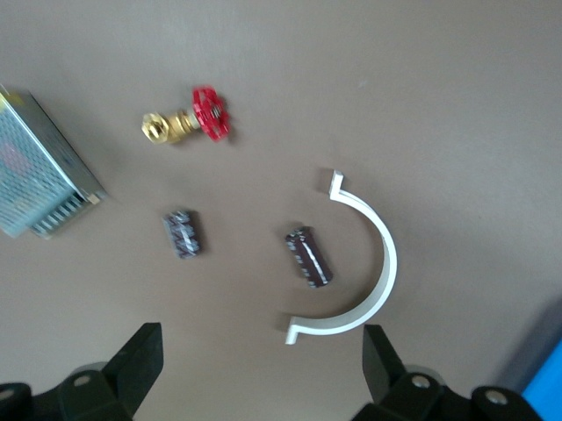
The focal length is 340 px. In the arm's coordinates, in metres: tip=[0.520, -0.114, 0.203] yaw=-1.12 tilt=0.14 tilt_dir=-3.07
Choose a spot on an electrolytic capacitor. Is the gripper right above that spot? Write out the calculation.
Electrolytic capacitor: at (301, 243)
Where the gripper would land: (284, 228)
Gap right in the image ≈ 0.018 m
Gap up in the image ≈ -0.011 m
Image right, in the arm's axes = (cos(yaw), sin(yaw)) = (cos(-1.12), sin(-1.12)) = (0.436, -0.900)
Image up, in the arm's axes = (-sin(yaw), cos(yaw)) = (0.900, 0.436)
Move = gap right * image right + gap up * image up = 0.018 * (0.436, -0.900) + (-0.011) * (0.900, 0.436) = (-0.002, -0.021) m
Target = tip + move = (0.520, -0.114) + (-0.002, -0.021) = (0.518, -0.135) m
Length of the move = sqrt((-0.002)^2 + (-0.021)^2) = 0.021 m
Lined up (within 0.02 m)? 0.021 >= 0.02, so no
